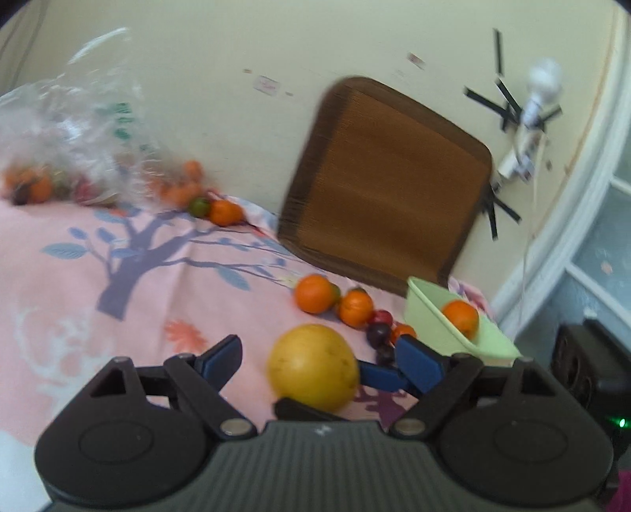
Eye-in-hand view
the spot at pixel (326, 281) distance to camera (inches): 12.2
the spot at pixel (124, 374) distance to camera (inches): 2.9
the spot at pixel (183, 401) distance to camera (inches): 2.8
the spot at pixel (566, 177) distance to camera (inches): 23.1
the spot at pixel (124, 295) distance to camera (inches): 7.5
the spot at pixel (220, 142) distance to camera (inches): 16.7
